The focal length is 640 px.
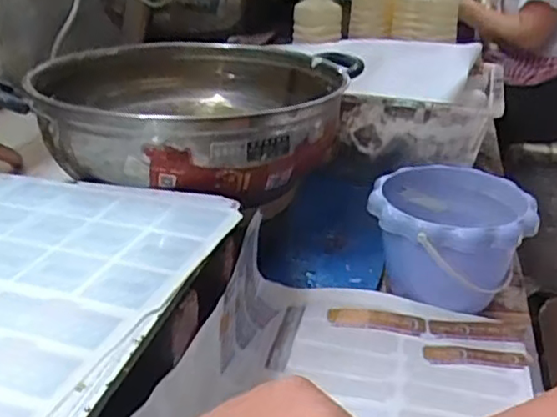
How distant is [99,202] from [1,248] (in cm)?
9.3

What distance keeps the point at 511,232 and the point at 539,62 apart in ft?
5.740

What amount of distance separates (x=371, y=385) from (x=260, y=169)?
0.210 meters

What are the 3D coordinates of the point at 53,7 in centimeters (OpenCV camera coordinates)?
(-41.0, -36.6, 117.5)

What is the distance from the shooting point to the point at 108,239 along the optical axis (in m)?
0.485

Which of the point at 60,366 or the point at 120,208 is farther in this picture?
the point at 120,208

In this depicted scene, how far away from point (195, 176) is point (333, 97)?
15.1cm

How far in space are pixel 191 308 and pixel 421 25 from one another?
153.8cm

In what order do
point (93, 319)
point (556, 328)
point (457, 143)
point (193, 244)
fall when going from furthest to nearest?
point (556, 328), point (457, 143), point (193, 244), point (93, 319)

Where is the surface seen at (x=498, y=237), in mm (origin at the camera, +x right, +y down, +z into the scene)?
(193, 25, 557)

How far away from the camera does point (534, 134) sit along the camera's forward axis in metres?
2.135

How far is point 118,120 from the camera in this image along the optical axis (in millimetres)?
543

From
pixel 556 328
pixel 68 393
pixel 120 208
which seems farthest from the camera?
pixel 556 328

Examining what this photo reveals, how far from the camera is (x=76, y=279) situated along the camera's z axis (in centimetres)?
43.8

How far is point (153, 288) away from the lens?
0.428 m

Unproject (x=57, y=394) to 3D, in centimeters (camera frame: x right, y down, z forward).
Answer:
(-11.7, 9.9, 34.2)

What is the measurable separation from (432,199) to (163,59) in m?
0.398

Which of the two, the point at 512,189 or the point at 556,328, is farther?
the point at 556,328

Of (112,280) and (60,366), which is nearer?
(60,366)

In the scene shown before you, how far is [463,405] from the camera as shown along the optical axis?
0.523 meters

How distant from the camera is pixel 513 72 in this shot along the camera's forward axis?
6.656 ft

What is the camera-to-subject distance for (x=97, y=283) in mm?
435

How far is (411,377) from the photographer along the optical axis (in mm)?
547
